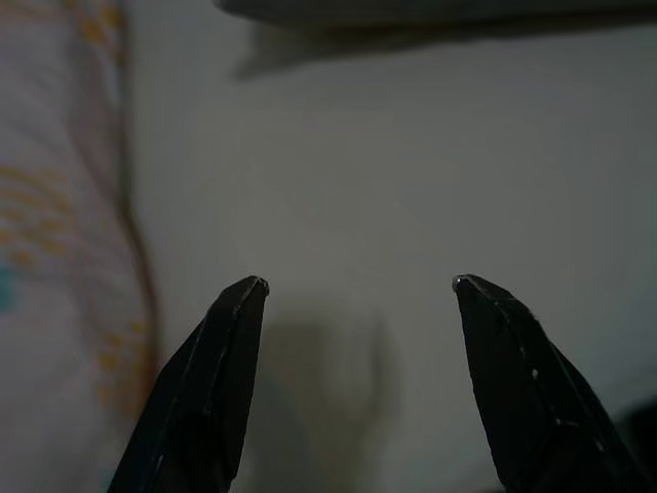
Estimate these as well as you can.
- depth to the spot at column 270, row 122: 33 centimetres
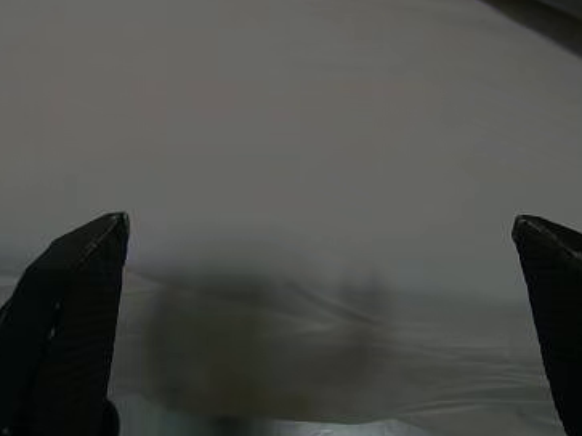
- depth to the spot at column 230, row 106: 30 centimetres
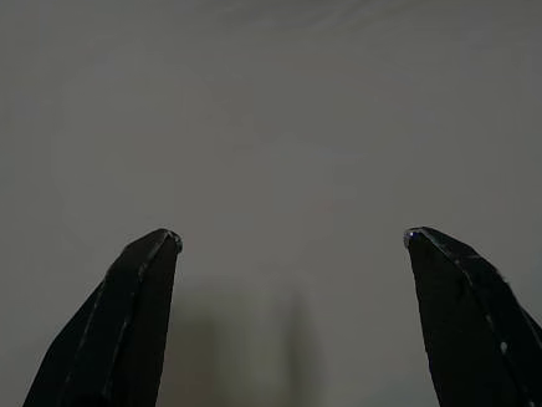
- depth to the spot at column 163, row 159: 30 centimetres
